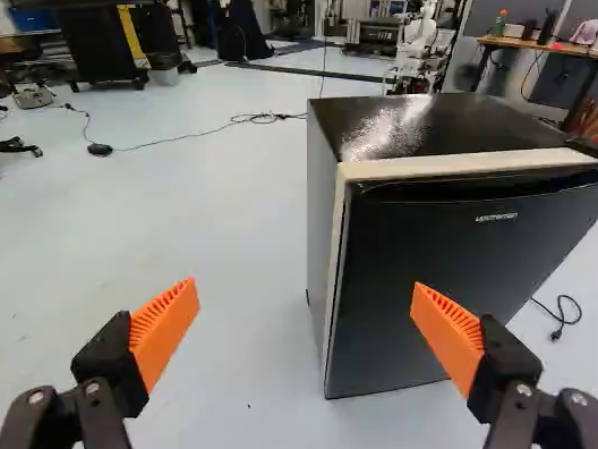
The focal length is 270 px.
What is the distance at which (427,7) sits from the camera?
2.247 metres

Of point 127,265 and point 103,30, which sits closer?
point 127,265

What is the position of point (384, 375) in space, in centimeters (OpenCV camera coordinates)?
(24.8, 43.8, 76.8)

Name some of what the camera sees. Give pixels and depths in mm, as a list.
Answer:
- fridge [443, 272]: 484 mm
- floor [216, 210]: 1636 mm

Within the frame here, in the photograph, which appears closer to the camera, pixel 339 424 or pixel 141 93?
pixel 339 424

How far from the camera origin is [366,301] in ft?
1.690

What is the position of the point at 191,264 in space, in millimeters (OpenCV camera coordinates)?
(-504, 192, 1293)

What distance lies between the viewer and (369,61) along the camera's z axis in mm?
5108

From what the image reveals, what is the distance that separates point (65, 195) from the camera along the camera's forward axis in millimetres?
1785

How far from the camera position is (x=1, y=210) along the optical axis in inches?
65.72

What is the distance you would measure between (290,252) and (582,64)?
10.447ft

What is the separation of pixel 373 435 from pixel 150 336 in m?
0.897

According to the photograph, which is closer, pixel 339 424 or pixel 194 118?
pixel 339 424

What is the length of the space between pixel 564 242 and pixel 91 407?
67.5 cm

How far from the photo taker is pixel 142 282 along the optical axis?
3.993 ft

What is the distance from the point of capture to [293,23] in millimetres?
6470

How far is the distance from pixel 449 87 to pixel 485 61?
51.4cm

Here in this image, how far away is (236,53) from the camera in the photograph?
516.6 cm
